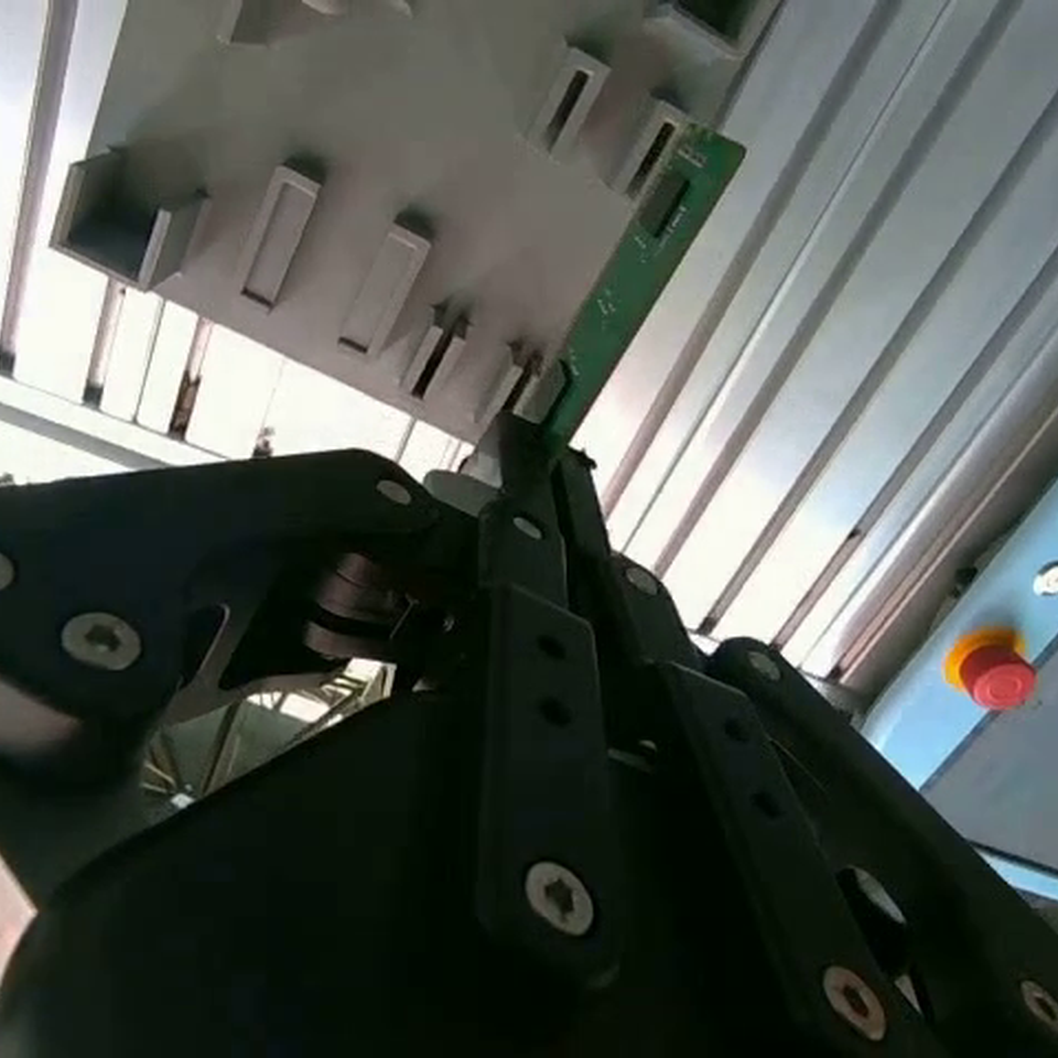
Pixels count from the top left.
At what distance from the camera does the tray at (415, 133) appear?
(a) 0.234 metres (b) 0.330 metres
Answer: b
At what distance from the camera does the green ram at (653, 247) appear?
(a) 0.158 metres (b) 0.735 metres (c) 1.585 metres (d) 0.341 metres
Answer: a
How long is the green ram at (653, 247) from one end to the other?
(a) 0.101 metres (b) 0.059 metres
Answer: b
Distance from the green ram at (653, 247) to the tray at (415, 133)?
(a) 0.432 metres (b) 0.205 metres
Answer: b
